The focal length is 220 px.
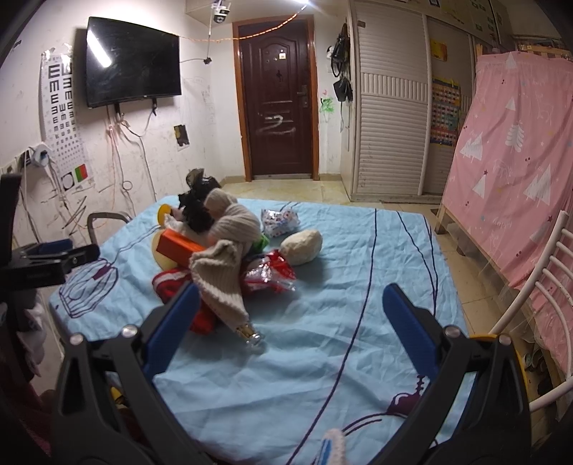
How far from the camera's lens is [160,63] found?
3.368 ft

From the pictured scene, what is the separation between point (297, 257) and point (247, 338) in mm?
110

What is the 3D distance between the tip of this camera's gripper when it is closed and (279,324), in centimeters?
8.9

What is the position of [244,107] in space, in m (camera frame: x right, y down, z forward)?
(-0.522, -1.355, 2.245)

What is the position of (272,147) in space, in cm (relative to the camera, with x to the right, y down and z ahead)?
(-20.8, -92.6, 251.5)

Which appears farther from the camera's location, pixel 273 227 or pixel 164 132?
pixel 164 132

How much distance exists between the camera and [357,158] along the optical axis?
1.871 metres

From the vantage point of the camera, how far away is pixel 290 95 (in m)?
2.181

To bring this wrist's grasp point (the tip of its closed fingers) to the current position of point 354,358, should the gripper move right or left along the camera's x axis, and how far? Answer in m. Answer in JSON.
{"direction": "right", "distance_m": 0.055}

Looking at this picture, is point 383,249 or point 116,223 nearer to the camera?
point 383,249

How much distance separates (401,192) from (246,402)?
7.388 feet

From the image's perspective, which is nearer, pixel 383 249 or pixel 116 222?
pixel 383 249

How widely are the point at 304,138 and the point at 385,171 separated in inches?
40.48

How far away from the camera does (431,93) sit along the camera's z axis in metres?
1.442

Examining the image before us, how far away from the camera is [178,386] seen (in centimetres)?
12.9

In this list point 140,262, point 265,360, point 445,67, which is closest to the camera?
point 265,360

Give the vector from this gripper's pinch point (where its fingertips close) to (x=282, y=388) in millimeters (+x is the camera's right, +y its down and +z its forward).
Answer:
(-7, 92, 11)

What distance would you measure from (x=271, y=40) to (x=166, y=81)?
139.8 centimetres

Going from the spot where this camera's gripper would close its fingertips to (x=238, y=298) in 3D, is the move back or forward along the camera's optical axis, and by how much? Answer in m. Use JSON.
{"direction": "forward", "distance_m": 0.066}

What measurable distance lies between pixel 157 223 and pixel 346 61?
1.951 m

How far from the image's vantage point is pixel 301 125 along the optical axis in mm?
2346

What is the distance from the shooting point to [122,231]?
357 millimetres

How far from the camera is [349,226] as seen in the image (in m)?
0.337

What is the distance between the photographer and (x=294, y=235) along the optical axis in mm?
265

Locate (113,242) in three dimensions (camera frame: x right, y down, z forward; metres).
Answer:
(-0.340, 0.032, 0.324)

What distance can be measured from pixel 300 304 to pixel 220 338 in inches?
3.50

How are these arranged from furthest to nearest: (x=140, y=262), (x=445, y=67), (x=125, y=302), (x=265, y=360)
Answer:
(x=445, y=67) → (x=140, y=262) → (x=125, y=302) → (x=265, y=360)
